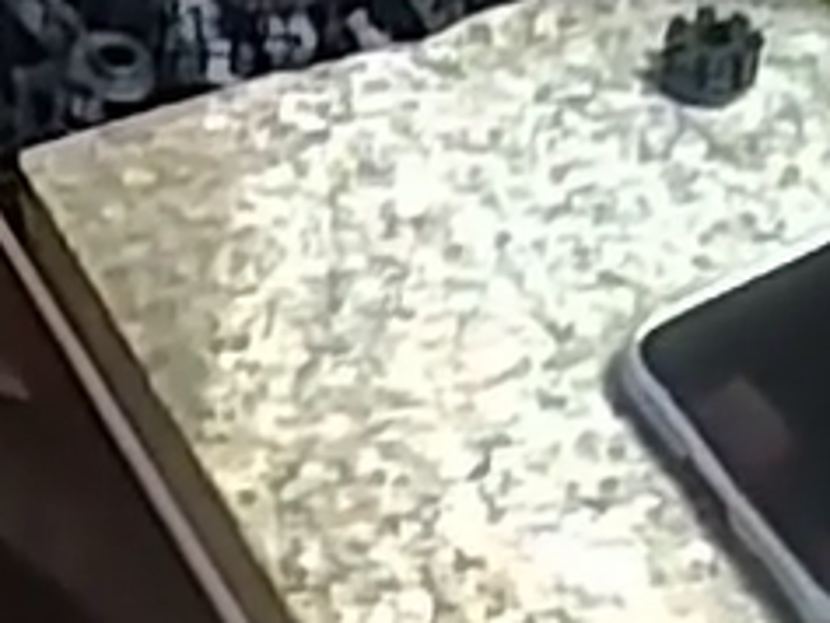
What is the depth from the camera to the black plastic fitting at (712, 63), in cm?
44.2
